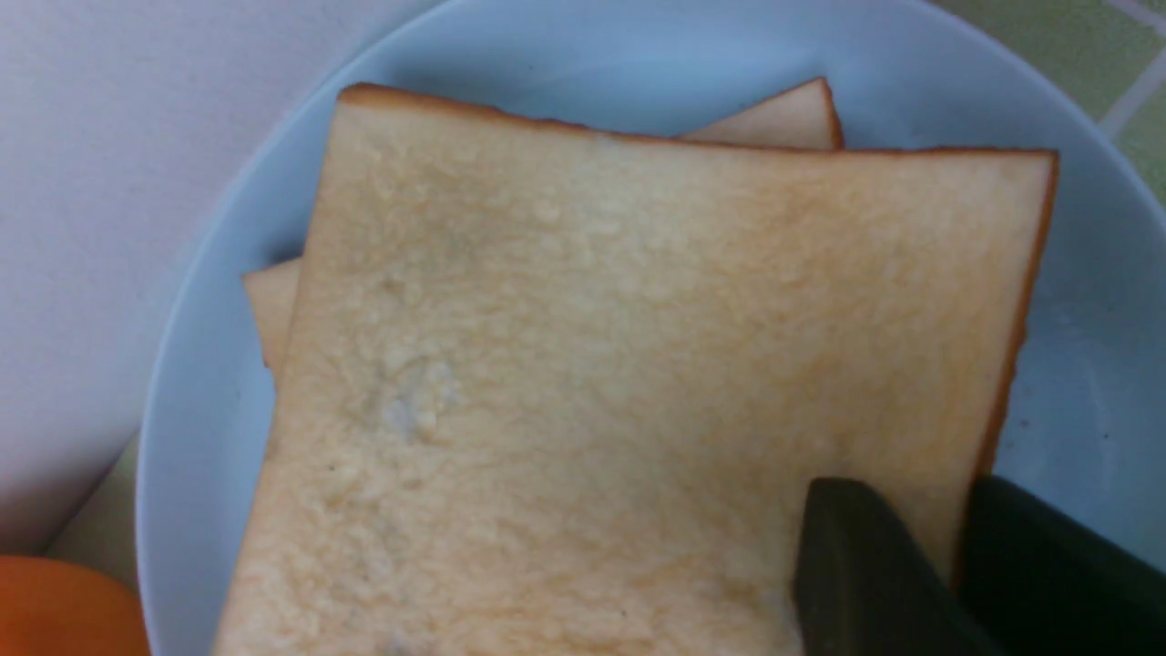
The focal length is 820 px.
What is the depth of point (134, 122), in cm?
14.4
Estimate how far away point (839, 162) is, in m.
0.119
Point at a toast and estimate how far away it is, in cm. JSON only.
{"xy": [633, 329], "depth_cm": 11.9}
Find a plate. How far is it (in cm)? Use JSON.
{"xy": [649, 66], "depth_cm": 15.1}
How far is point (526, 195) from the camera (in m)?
0.127
